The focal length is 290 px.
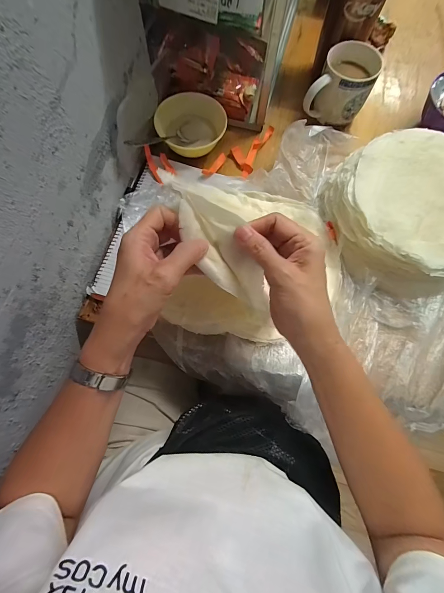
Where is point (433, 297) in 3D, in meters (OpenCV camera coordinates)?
(0.293, 0.001, 0.405)

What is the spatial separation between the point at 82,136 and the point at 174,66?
24.4cm

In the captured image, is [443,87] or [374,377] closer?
[374,377]

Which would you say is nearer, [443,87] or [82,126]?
[82,126]

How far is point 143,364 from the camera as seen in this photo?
447mm

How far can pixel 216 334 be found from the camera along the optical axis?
1.317 feet

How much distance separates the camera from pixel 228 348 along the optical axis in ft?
1.319

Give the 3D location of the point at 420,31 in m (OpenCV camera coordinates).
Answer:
(0.417, -0.556, 0.616)

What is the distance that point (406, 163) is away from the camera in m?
0.428

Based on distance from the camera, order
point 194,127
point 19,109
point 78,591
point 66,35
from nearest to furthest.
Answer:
point 78,591 → point 19,109 → point 66,35 → point 194,127

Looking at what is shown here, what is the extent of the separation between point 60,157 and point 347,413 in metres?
0.400

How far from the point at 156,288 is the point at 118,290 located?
3.7 cm

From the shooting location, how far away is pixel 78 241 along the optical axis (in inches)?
15.12

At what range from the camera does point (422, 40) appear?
1.993ft

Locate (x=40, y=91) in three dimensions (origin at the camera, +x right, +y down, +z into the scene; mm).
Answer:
(-163, -184, 262)

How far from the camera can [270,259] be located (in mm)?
270

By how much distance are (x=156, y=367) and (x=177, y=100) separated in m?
0.431

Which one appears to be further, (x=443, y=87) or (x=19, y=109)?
(x=443, y=87)

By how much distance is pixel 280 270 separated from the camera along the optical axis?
0.263 metres

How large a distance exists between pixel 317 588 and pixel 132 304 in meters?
0.260

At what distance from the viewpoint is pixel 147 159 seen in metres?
0.477

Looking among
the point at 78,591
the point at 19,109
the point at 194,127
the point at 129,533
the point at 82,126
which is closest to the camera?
the point at 78,591

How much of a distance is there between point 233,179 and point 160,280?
0.285 meters
